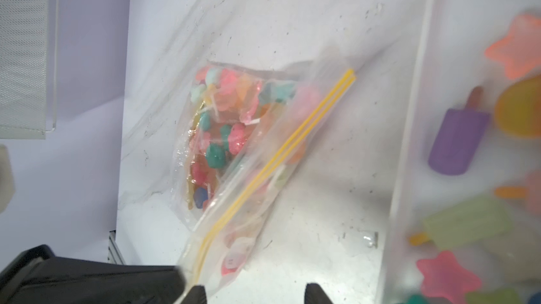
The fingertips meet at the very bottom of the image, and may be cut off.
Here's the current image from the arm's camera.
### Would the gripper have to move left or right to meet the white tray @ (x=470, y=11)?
Right

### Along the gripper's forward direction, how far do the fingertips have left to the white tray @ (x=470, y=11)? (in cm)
Roughly 5.0 centimetres

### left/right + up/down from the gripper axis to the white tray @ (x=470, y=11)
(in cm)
Right: 9.3 centimetres and up: 10.4 centimetres

